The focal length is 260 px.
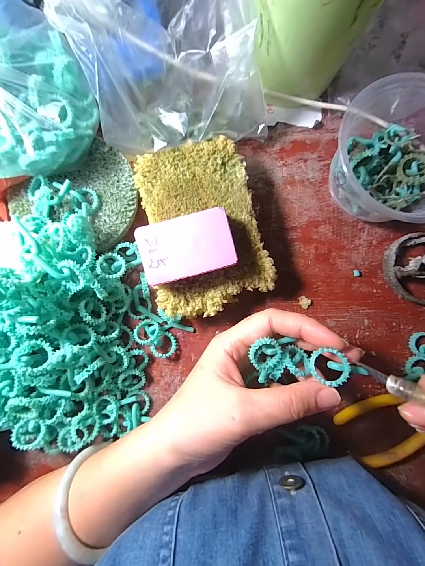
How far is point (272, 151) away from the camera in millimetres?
256

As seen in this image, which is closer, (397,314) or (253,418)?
(253,418)

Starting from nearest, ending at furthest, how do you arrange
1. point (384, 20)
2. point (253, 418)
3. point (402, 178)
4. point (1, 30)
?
point (253, 418) → point (1, 30) → point (402, 178) → point (384, 20)

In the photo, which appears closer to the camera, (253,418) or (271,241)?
(253,418)

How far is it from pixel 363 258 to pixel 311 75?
0.566 ft

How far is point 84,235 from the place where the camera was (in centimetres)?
20.2

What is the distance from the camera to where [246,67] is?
0.658ft

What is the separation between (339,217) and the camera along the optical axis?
251 millimetres

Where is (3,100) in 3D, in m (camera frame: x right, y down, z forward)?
(-0.139, -0.122, 0.170)

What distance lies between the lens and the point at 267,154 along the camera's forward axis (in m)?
0.26

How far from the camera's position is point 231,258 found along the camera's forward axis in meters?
0.18

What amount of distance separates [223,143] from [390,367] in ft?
0.83

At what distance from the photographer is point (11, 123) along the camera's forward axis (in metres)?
0.18

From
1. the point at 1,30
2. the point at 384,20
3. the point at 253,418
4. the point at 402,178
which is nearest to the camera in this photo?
the point at 253,418

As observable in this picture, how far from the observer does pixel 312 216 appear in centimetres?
25.1

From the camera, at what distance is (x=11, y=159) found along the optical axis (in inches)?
7.43

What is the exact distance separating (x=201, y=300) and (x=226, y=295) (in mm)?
22

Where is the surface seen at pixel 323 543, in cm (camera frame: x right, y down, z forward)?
(6.5, 15.2, 14.9)

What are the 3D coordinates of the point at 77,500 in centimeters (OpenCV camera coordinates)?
(-9.2, 14.7, 17.3)

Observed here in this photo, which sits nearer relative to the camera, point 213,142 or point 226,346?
point 226,346

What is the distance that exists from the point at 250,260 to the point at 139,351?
12.5 cm

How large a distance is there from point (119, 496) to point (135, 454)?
27 mm
